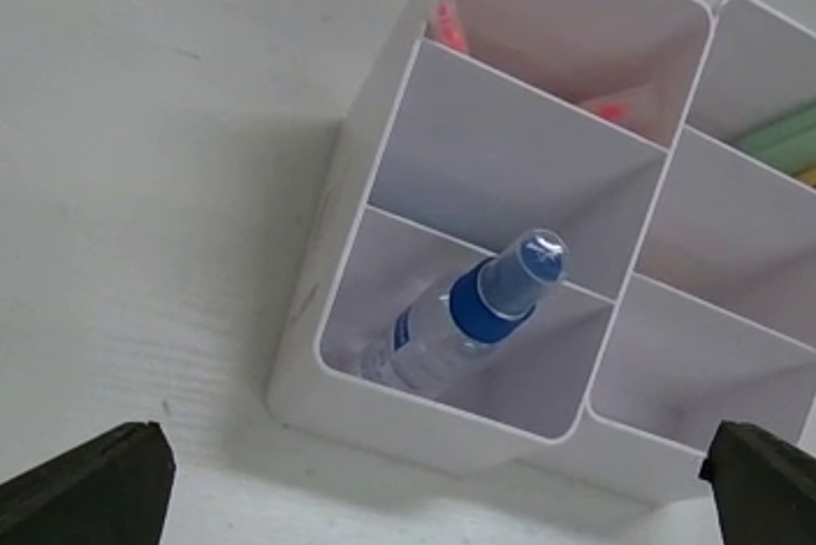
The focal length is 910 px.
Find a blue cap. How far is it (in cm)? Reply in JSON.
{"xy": [492, 295], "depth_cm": 25.8}
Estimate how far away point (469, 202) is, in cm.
35.0
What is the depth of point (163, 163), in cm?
34.8
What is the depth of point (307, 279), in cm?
33.5
